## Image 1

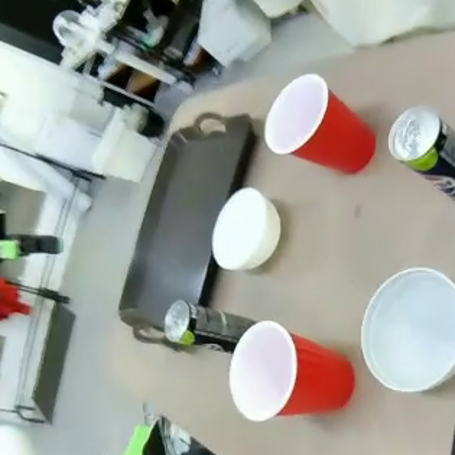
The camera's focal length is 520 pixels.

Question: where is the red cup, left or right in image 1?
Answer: right

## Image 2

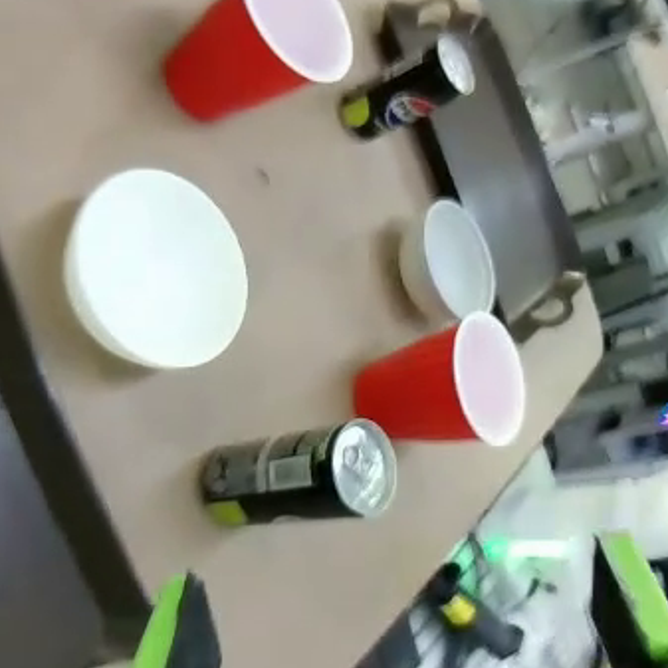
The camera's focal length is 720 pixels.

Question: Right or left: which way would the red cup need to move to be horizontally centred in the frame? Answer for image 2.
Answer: right

